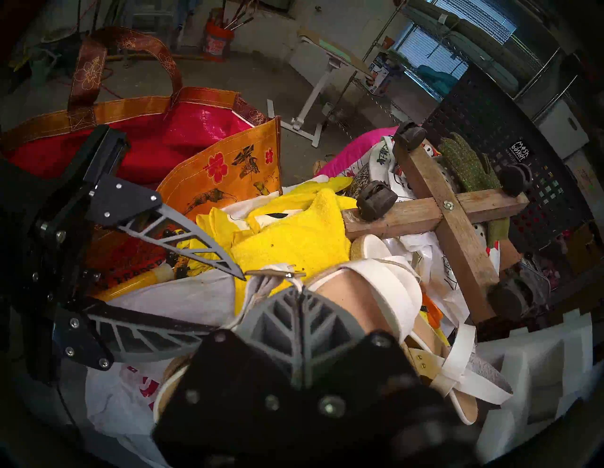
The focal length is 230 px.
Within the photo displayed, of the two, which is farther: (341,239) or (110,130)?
(341,239)

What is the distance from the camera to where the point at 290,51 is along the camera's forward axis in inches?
115.47

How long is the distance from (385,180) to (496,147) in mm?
367

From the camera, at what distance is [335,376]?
0.199 feet

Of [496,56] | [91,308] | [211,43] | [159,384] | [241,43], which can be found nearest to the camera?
[91,308]

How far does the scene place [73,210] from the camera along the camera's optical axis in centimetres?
9.4

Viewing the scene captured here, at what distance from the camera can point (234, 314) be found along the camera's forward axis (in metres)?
0.19

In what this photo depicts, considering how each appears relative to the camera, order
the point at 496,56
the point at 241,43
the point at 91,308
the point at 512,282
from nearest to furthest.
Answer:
the point at 91,308 → the point at 512,282 → the point at 496,56 → the point at 241,43

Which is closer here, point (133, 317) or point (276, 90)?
point (133, 317)

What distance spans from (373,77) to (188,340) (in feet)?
7.09

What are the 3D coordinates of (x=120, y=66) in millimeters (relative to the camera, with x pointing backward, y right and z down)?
(-1581, -1537, -1376)

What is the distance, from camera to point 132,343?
10.7 cm

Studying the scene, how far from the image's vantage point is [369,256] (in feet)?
0.93

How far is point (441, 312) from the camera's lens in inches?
14.40

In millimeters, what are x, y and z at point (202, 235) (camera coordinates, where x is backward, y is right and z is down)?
(-130, -56, 5)

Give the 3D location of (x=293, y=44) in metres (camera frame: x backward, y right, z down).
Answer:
(-2.851, -0.077, -2.489)

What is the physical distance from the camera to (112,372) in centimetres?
15.7

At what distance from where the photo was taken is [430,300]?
364mm

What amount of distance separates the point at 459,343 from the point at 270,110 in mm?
2306

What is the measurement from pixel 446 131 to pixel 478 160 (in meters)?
0.23

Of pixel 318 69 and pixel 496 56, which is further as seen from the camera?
pixel 318 69

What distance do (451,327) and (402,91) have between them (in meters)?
2.53

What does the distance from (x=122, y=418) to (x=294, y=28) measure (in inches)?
150.35
